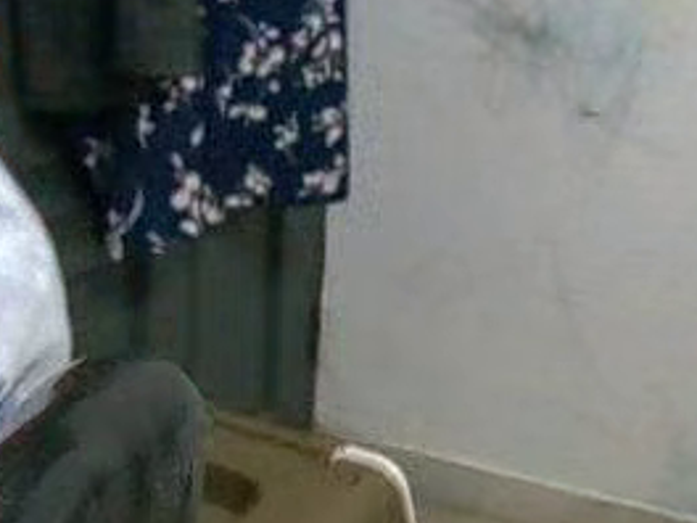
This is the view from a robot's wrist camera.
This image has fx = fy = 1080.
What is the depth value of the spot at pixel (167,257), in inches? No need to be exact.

Its depth is about 45 inches.

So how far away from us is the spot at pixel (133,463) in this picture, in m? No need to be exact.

Its depth is about 0.08 metres.

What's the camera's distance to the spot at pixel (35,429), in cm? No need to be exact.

That's 8 centimetres.

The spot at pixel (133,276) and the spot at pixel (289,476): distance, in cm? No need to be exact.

Around 74 centimetres.

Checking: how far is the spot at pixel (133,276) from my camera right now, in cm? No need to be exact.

Maybe 109 centimetres.

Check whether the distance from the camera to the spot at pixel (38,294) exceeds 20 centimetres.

yes

